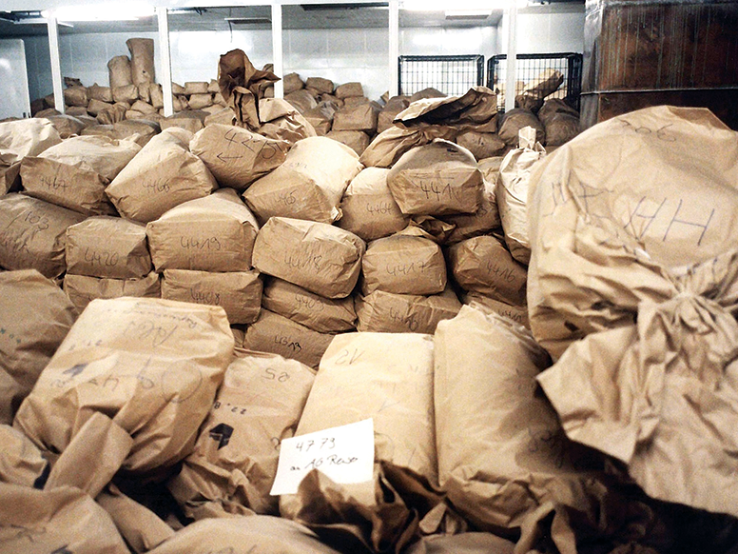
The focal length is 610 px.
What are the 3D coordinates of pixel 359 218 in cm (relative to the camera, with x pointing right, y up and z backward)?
(-4, 21, -215)

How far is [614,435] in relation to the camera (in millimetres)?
710

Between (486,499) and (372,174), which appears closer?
(486,499)

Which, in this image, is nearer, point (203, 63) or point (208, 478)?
point (208, 478)

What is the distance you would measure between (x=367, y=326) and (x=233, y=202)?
61cm

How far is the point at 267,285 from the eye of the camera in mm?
2062

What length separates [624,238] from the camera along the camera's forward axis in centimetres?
88

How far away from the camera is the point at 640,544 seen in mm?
795

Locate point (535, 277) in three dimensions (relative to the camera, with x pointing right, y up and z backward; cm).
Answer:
(26, 0, -96)

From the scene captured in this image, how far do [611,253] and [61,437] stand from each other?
3.06 ft

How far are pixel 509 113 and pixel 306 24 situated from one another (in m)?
2.84

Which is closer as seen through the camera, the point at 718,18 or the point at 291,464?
the point at 291,464

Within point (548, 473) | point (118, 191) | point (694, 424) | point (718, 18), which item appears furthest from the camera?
point (718, 18)

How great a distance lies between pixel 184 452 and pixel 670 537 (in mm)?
824

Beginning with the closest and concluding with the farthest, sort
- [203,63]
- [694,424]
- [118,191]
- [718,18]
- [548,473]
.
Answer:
[694,424]
[548,473]
[118,191]
[718,18]
[203,63]

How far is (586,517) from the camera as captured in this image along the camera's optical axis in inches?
31.9

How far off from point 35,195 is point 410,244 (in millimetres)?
1280

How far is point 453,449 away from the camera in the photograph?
3.37ft

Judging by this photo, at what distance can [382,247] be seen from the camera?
6.64 feet

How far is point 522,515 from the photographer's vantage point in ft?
3.05

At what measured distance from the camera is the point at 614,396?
75 centimetres

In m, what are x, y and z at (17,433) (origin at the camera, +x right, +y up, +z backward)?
(-0.58, -0.26, -0.98)

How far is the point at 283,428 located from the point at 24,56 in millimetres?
5478
